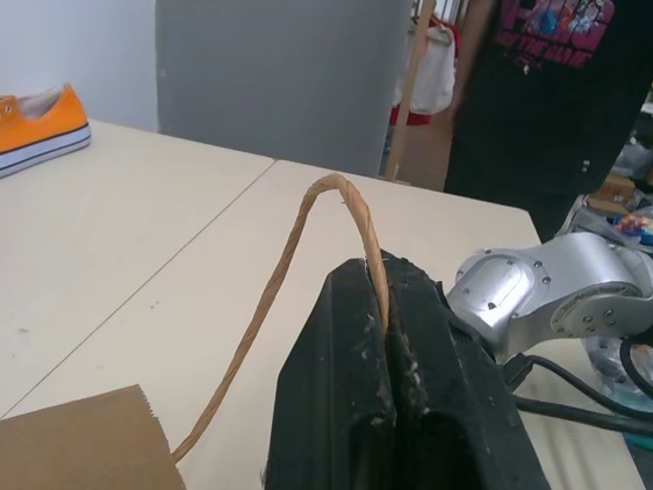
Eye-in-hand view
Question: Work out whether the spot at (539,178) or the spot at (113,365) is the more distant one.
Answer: the spot at (539,178)

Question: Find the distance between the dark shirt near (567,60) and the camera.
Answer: 32.9 inches

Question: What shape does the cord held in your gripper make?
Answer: An upside-down U, or arch

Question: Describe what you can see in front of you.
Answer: Black gripper fingers are holding a twisted tan cord above a cream-coloured table, and the cord runs down to a piece of brown cardboard or paper. An orange shoe with a white sole sits at the left, and a silver robotic arm part with black cables is at the right. Behind the table are a grey panel, some hanging clothes and a person in a dark printed shirt.

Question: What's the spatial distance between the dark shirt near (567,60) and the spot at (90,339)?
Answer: 35.4 inches

